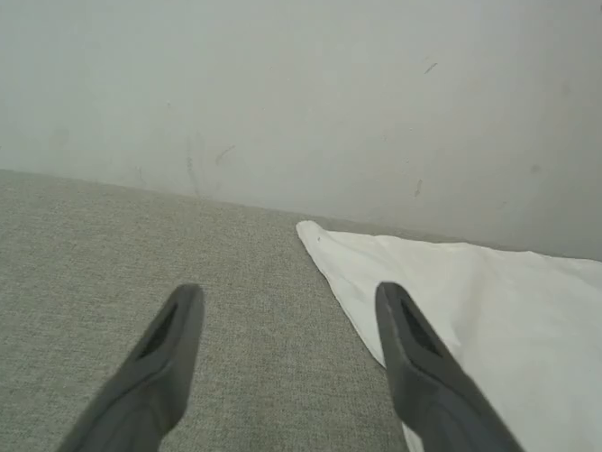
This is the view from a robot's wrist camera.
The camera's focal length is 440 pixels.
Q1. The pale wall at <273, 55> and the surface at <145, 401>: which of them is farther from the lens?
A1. the pale wall at <273, 55>

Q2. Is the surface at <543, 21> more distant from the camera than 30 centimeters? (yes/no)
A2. yes

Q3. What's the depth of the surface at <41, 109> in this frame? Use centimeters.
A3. around 48.4 centimeters

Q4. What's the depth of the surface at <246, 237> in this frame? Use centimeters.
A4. around 31.5 centimeters

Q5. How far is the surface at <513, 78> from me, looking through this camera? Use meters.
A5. around 0.462 meters

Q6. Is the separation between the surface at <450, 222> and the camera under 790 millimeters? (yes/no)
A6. yes

